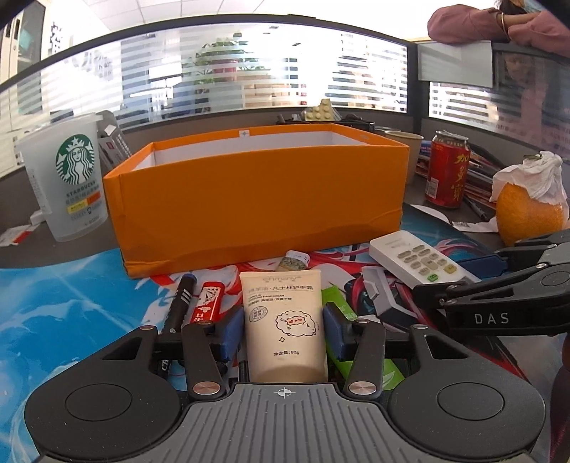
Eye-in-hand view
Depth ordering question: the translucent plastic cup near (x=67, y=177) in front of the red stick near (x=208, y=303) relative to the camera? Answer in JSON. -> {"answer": false}
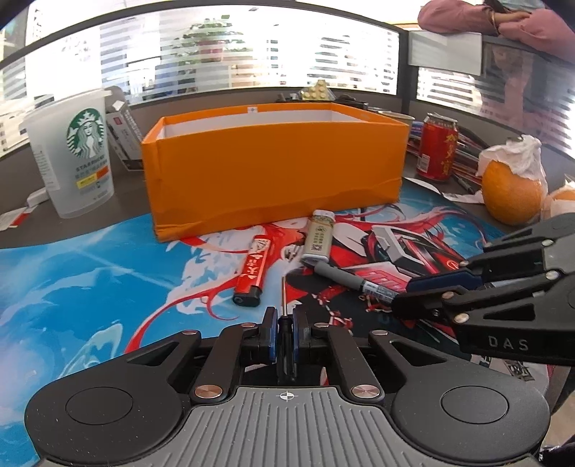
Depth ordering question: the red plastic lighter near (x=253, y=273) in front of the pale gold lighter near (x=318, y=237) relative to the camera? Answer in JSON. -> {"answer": true}
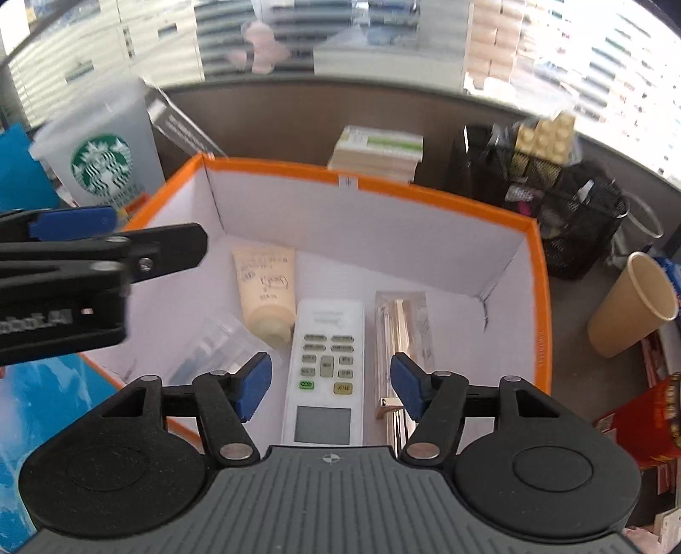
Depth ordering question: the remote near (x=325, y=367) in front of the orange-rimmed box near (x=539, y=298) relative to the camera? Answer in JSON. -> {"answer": false}
